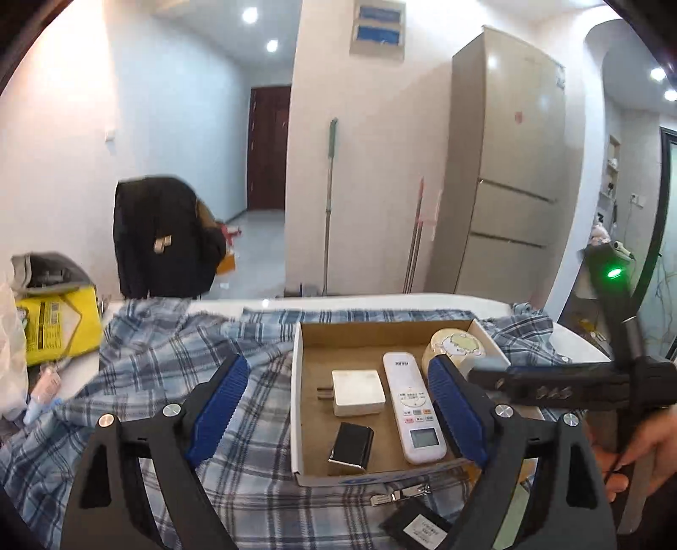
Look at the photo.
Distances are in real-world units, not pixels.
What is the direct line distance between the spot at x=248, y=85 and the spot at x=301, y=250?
352.8cm.
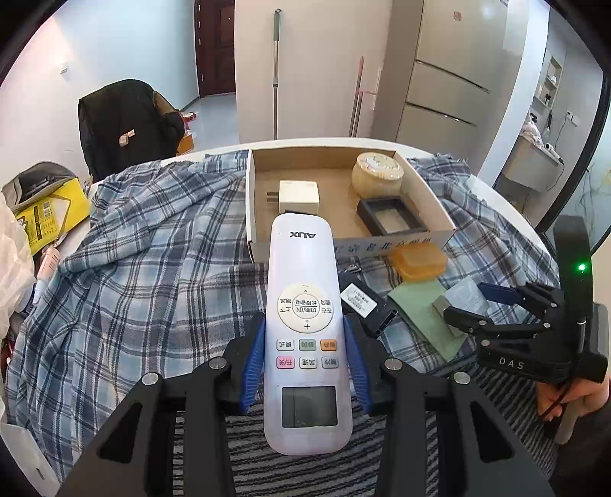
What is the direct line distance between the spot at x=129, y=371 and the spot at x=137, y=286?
9.7cm.
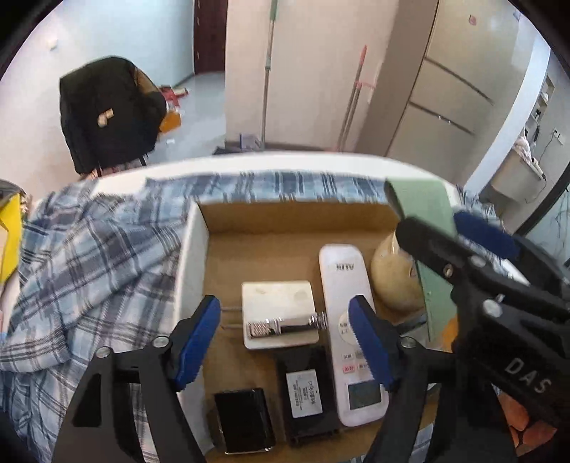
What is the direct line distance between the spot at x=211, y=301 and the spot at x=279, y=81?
137.9cm.
